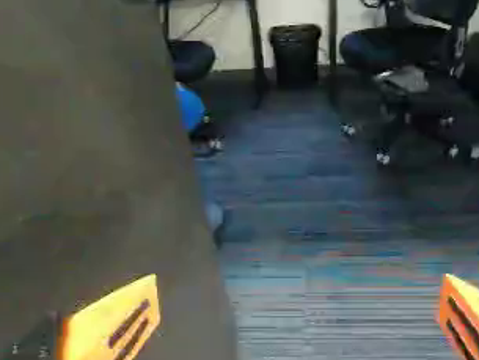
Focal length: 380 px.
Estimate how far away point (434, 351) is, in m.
1.098
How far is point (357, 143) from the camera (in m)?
2.091
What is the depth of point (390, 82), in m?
1.792
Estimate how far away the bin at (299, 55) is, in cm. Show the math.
Actual size ≈ 30.8 cm
Edge pixels: (274, 55), (316, 55)
Size in pixels = 316 - 274 = 42 px
Depth = focal length * actual size / size in pixels = 380 * 30.8 / 42 = 278.7 cm
